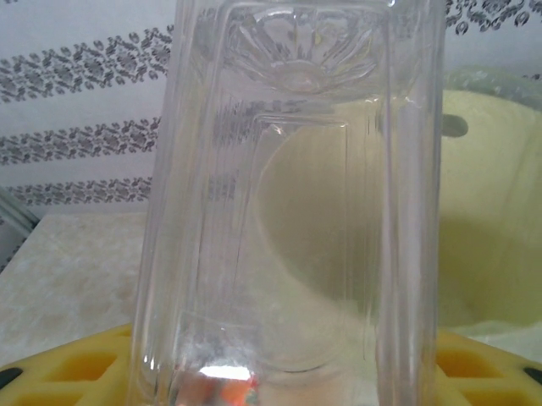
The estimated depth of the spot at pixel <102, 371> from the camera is 72 mm.
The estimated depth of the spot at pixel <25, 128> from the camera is 630 mm.
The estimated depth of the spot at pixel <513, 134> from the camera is 310 mm.
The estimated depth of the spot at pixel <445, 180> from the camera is 400 mm.
